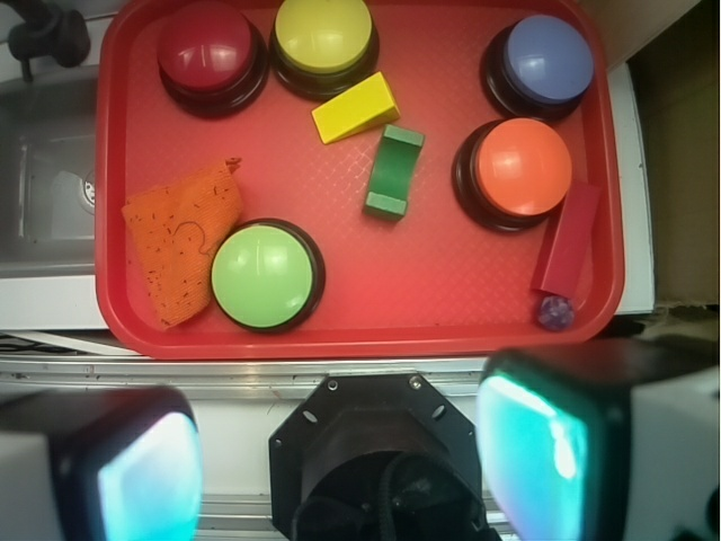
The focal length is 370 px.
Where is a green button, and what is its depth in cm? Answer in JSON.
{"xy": [261, 276], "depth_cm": 25.2}
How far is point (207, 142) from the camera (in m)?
0.289
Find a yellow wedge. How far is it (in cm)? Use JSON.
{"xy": [355, 109], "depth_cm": 27.6}
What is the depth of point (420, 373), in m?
0.278
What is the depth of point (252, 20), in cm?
29.0
